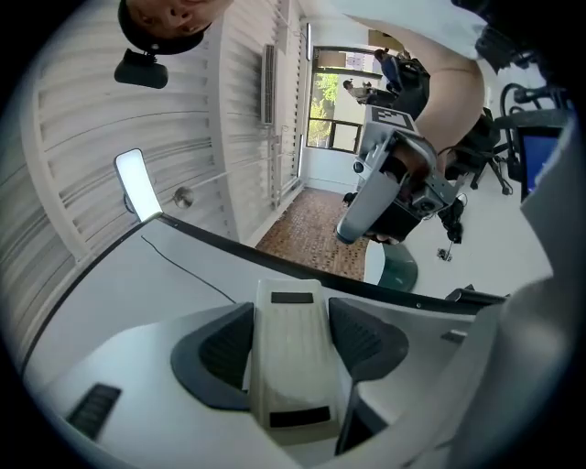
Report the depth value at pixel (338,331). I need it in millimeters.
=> ~76 millimeters
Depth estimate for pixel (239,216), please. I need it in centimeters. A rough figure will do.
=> ~263 centimeters
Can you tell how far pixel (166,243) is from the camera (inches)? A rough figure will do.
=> ~7 inches
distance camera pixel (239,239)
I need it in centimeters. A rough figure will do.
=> ~251 centimeters
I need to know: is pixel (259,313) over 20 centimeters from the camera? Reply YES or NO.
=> NO
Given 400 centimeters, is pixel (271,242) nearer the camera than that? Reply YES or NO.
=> YES
